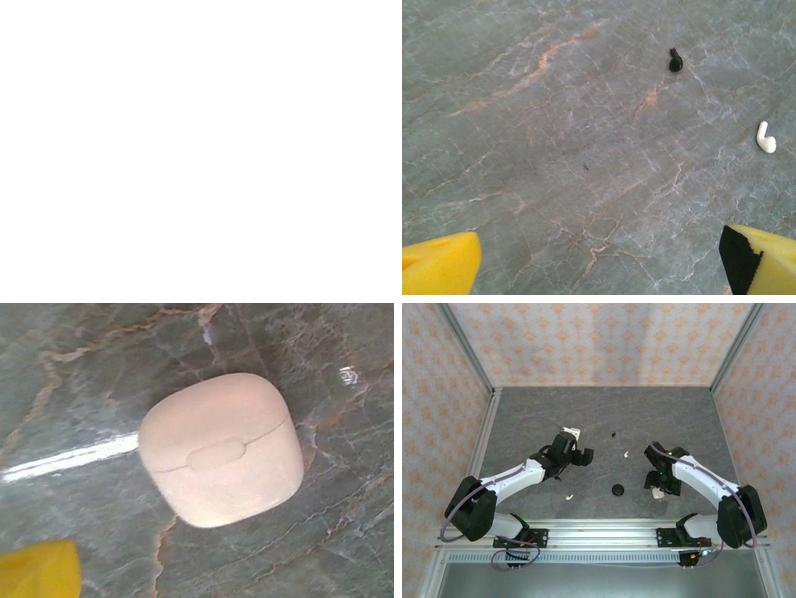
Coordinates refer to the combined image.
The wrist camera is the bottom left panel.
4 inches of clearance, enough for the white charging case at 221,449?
yep
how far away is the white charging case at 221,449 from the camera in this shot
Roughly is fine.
Approximately 4 inches.
